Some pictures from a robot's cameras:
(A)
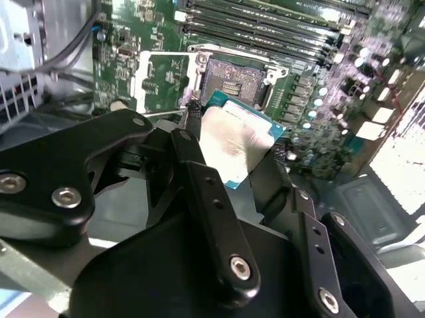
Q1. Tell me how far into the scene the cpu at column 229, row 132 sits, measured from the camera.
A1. 6 inches

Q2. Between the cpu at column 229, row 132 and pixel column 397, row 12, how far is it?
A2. 8 inches

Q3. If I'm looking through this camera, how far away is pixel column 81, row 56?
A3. 11 inches

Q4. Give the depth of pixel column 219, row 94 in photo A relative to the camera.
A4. 5 inches

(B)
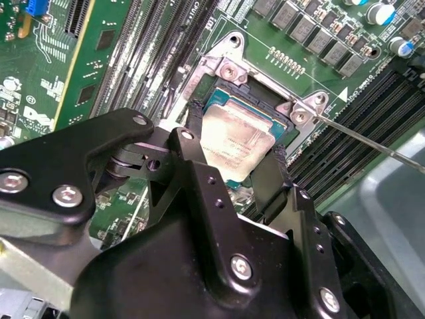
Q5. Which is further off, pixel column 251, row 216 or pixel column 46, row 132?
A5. pixel column 251, row 216

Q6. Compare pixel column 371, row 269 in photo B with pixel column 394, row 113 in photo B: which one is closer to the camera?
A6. pixel column 371, row 269 in photo B

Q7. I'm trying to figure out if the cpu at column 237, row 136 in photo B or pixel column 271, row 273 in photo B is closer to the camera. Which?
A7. pixel column 271, row 273 in photo B

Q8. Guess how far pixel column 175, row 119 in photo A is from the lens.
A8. 12 inches

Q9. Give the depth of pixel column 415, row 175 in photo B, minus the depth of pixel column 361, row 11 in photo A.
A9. -3 inches

